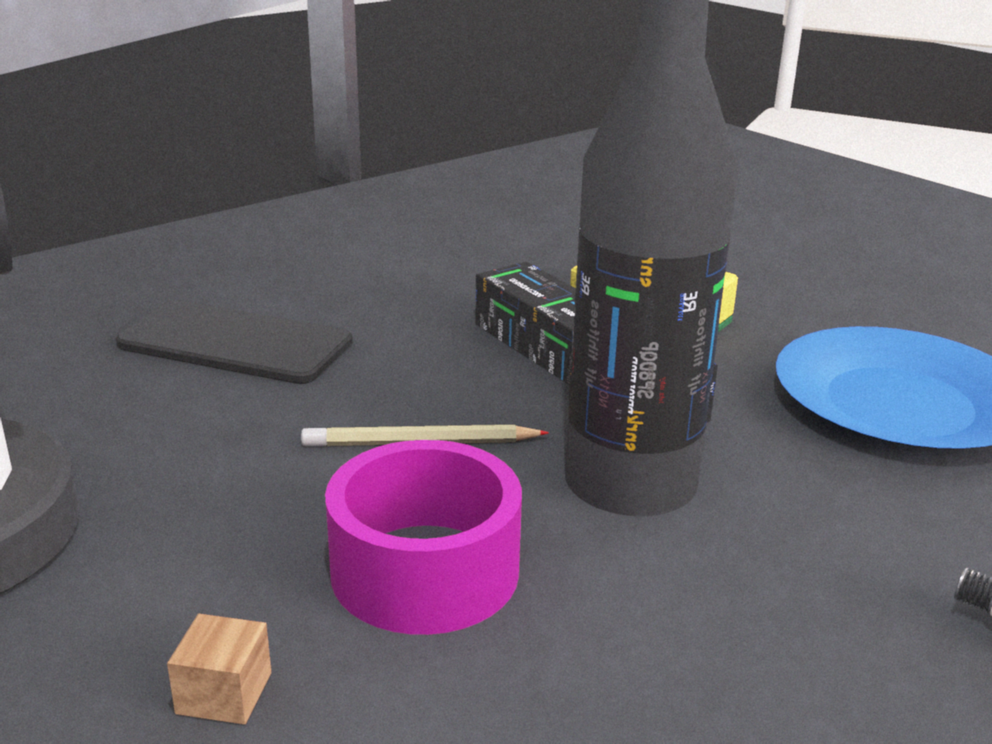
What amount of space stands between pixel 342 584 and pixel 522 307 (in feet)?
0.934

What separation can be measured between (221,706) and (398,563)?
0.312ft

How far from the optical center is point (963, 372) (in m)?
0.727

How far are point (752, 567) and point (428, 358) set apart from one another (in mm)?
286

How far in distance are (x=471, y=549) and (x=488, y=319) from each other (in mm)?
315

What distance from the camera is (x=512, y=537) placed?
513mm

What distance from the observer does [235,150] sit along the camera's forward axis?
10.644 ft

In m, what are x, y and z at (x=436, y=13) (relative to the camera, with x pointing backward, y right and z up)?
(-5.301, -0.291, 1.740)

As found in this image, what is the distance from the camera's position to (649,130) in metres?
0.505

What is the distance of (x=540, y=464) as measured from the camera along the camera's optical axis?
636mm

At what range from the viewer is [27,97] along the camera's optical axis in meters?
3.746

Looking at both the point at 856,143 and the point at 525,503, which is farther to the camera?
the point at 856,143

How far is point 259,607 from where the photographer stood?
52.0cm

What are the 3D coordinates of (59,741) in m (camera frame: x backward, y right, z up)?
(-0.445, -0.178, -0.151)

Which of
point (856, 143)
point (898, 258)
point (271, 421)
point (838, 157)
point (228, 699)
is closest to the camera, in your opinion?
point (228, 699)

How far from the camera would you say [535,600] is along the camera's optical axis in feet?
1.734

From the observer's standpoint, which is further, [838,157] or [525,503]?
[838,157]

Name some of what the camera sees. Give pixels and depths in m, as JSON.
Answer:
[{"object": "plate", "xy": [893, 384], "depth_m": 0.723}, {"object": "phone", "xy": [236, 341], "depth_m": 0.751}]
